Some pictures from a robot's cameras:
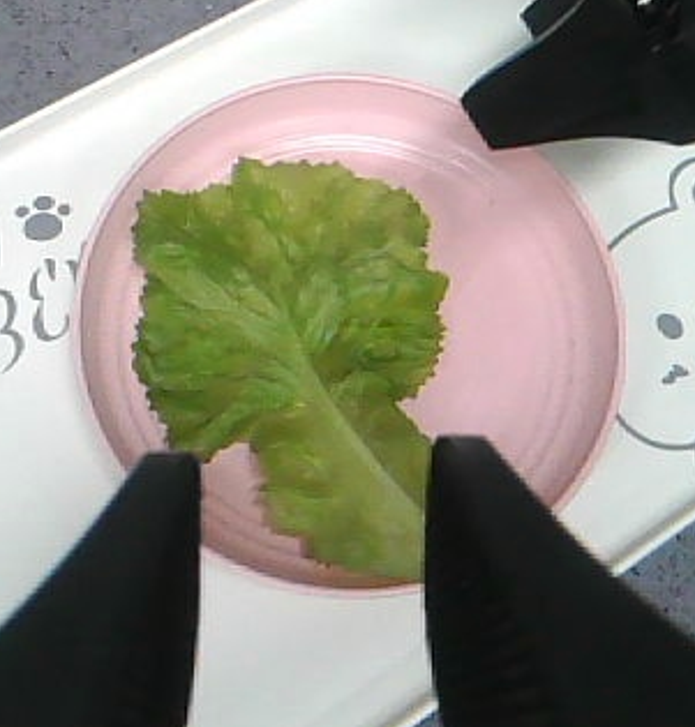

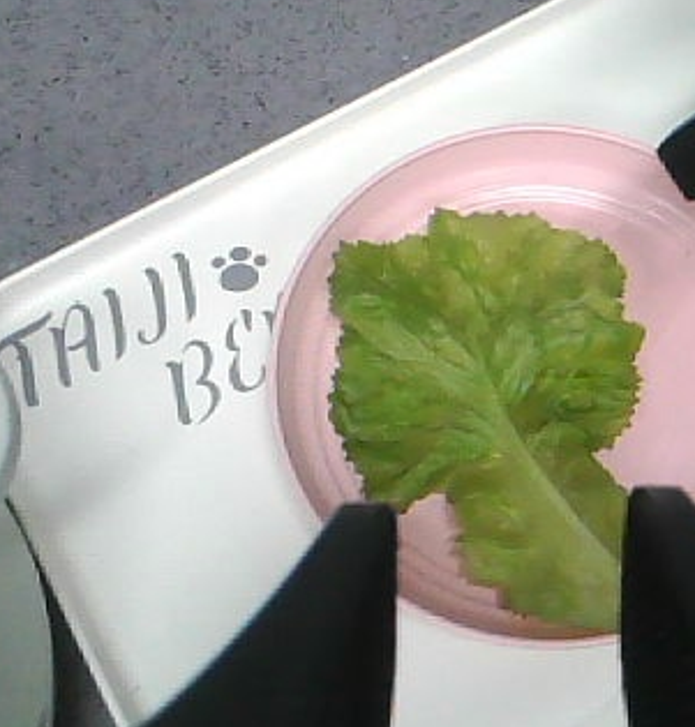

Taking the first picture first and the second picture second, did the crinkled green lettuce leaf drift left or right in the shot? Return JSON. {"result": "right"}
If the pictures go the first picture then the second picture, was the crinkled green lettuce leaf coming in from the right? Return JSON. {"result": "no"}
